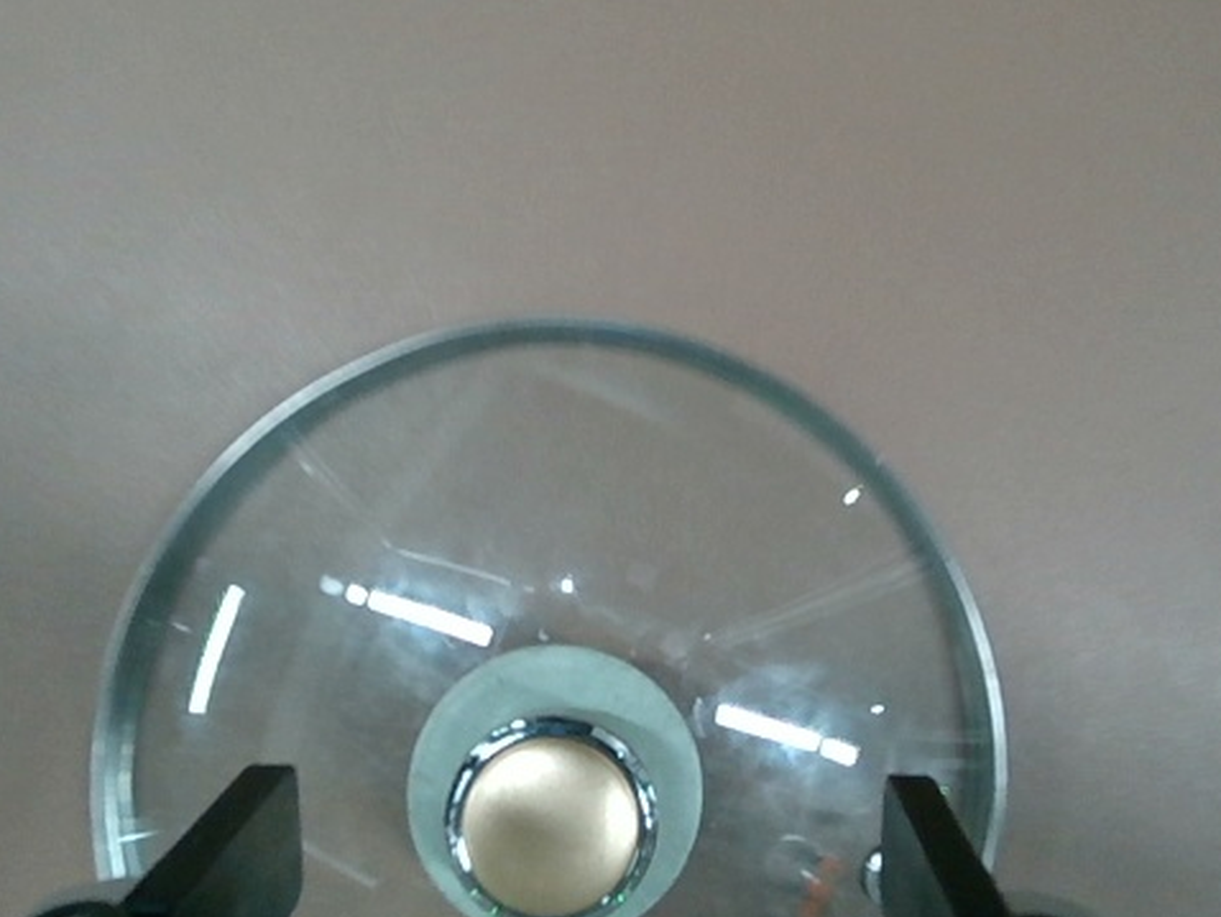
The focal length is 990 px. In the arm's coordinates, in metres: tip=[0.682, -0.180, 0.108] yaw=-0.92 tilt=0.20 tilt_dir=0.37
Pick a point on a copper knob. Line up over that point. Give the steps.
Copper knob: at (553, 823)
Going straight down, the gripper lands at: (594, 771)
Offset right in the picture ~ -0.009 m
Offset up in the picture ~ -0.010 m
Picture right, in the arm's axes = (cos(yaw), sin(yaw)) = (cos(-0.92), sin(-0.92)) = (0.606, -0.796)
Picture up, in the arm's axes = (-sin(yaw), cos(yaw)) = (0.796, 0.606)
Move = offset right * picture right + offset up * picture up = -0.009 * (0.606, -0.796) + (-0.010) * (0.796, 0.606) = (-0.013, 0.001) m
New position = tip + move = (0.682, -0.180) + (-0.013, 0.001) = (0.669, -0.179) m
Distance to move = sqrt((-0.013)**2 + 0.001**2) = 0.013 m
Lined up to begin with (within 0.02 m)? 0.013 < 0.02, so yes
